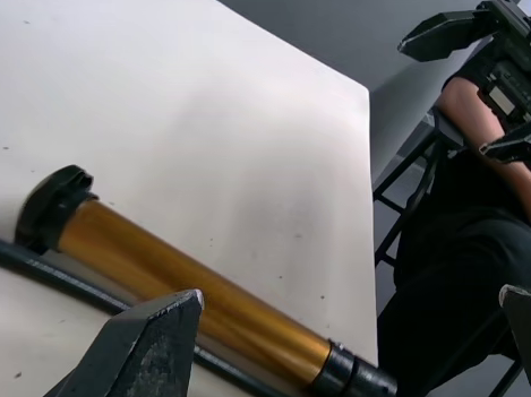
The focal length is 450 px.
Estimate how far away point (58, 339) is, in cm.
18.3
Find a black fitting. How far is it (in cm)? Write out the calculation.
Pixel: (53, 201)
Edges: (24, 244), (83, 170)
Size in the image = sqrt((83 - 24)^2 + (244 - 170)^2) = 95 px
Actual size ≈ 4.1 cm
Distance = focal length * actual size / size in the image = 450 * 4.1 / 95 = 19.4 cm
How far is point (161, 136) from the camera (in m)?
0.31
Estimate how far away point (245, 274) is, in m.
0.26
